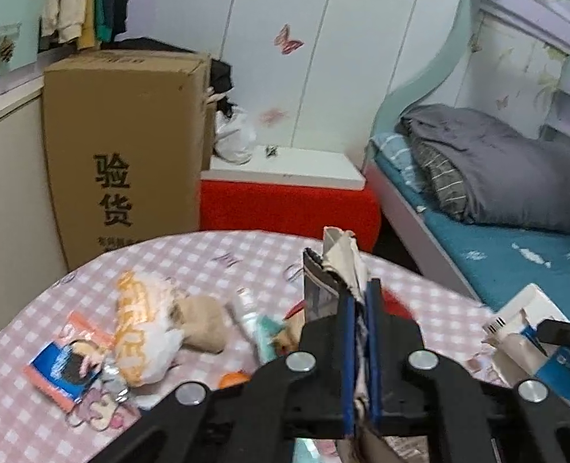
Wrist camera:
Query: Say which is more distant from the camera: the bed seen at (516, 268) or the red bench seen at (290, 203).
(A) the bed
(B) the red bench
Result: (B) the red bench
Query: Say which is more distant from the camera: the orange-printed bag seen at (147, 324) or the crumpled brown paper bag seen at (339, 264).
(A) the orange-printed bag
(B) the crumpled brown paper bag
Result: (A) the orange-printed bag
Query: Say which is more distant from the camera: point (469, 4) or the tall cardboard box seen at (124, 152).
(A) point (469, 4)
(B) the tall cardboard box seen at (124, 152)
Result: (A) point (469, 4)
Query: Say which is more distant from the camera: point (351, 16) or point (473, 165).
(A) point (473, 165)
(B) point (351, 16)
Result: (B) point (351, 16)
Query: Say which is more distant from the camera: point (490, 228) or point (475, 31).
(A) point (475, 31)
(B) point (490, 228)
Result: (A) point (475, 31)
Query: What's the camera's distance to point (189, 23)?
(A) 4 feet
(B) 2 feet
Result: (A) 4 feet
